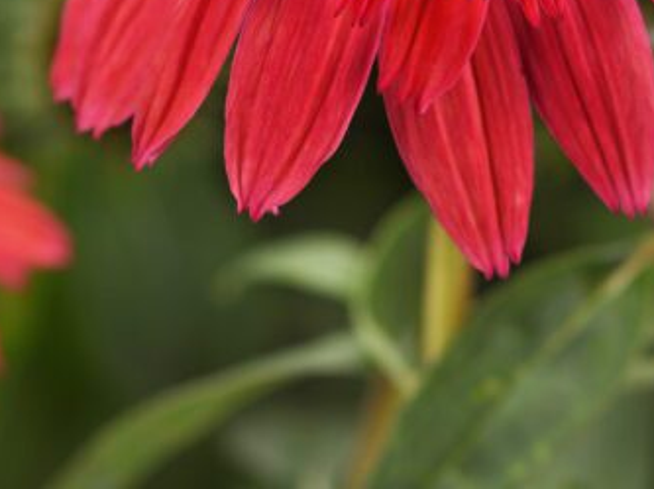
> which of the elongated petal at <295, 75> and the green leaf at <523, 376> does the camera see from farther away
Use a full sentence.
Between the elongated petal at <295, 75> and the green leaf at <523, 376>, the more distant from the lens is the green leaf.
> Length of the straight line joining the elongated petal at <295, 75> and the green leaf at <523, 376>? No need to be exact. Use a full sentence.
Measured in 3D, the distance from the elongated petal at <295, 75> to the green leaf at <523, 376> is 0.06 m.
